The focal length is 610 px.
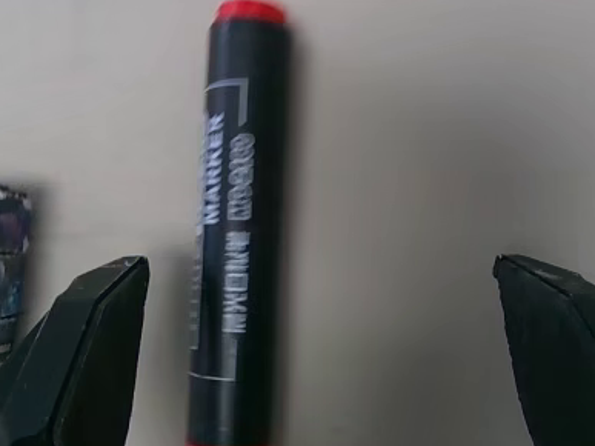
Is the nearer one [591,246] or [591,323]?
[591,323]

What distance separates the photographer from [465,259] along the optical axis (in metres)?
0.144

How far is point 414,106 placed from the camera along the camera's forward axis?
0.479 ft

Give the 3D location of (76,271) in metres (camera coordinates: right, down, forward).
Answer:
(-0.051, 0.011, 0.136)

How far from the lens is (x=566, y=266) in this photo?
5.76 inches

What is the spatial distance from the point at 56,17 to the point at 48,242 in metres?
0.052

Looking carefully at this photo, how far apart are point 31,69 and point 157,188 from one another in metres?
0.040

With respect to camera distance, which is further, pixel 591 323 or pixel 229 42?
pixel 229 42

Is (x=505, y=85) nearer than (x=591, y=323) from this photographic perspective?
No

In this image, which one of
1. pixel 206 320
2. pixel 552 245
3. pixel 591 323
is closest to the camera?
pixel 591 323

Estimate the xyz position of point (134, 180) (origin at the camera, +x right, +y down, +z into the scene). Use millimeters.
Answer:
(-38, -10, 139)

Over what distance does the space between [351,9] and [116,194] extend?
7.1 centimetres

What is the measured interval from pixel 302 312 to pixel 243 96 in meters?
0.051

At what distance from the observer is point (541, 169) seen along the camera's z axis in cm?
14.8

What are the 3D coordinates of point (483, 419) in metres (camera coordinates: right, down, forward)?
(0.043, 0.046, 0.141)

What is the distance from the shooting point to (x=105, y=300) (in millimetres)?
98

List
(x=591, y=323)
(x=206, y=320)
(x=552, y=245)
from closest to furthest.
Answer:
(x=591, y=323) < (x=206, y=320) < (x=552, y=245)

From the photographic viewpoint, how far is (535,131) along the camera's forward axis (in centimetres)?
14.8

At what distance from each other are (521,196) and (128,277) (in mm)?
94

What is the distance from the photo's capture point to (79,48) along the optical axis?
14.0cm

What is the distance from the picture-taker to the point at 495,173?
5.77 inches

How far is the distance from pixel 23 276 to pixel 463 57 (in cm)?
11.5

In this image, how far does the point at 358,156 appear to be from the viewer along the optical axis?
14.4 cm
